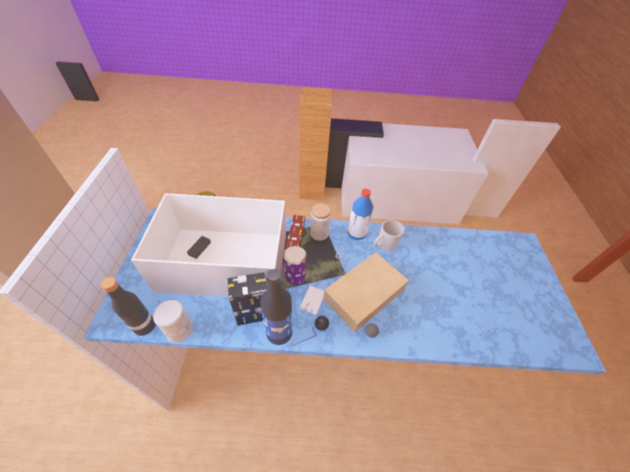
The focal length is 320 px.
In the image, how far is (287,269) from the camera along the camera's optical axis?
37.84 inches

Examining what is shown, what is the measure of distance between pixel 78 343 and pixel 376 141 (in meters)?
1.963

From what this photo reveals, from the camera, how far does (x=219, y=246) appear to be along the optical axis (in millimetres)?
1099

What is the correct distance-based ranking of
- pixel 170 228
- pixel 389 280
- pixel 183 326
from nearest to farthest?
1. pixel 183 326
2. pixel 389 280
3. pixel 170 228

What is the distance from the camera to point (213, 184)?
2.586m

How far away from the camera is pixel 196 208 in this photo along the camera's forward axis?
3.467 ft

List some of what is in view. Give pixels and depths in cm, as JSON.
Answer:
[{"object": "card", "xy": [313, 300], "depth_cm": 98.6}, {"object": "bottle", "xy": [361, 215], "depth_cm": 105.3}, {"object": "jar", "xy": [320, 221], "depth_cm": 105.7}]

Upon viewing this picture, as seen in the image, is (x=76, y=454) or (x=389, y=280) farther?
(x=76, y=454)

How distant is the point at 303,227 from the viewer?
1145mm

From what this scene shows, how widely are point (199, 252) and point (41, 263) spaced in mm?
403

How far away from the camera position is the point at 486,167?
2137mm

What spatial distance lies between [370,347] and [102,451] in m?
1.380

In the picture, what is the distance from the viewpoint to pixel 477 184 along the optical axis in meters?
2.119

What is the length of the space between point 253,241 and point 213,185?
5.379 feet

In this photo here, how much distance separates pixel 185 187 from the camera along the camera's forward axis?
2.548 metres

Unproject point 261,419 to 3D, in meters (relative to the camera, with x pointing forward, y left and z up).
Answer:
(1.533, 0.254, -0.879)

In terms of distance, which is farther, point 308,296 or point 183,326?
point 308,296

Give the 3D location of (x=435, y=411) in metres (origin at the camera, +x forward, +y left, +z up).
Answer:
(1.590, -0.600, -0.869)
